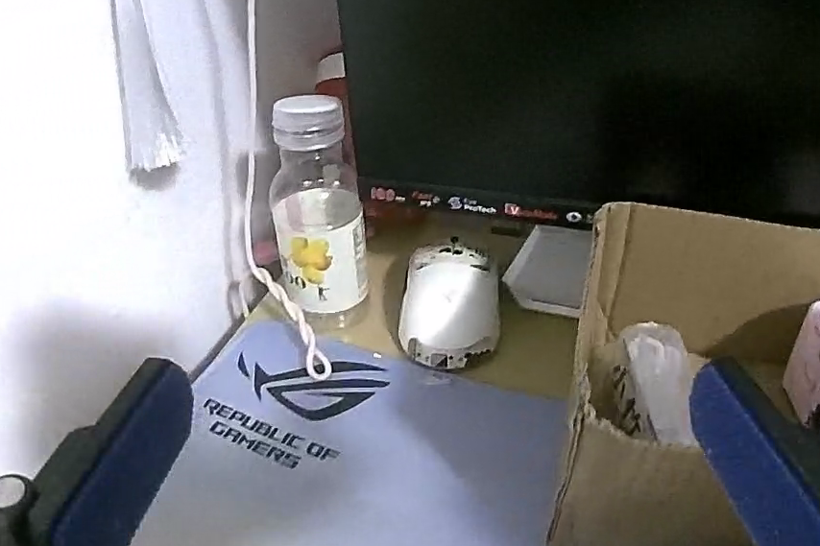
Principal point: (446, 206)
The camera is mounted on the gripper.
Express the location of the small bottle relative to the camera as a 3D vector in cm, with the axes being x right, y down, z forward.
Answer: -7.3, 0.4, 33.9
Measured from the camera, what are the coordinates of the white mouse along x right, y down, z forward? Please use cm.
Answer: 0.4, 7.8, 34.4
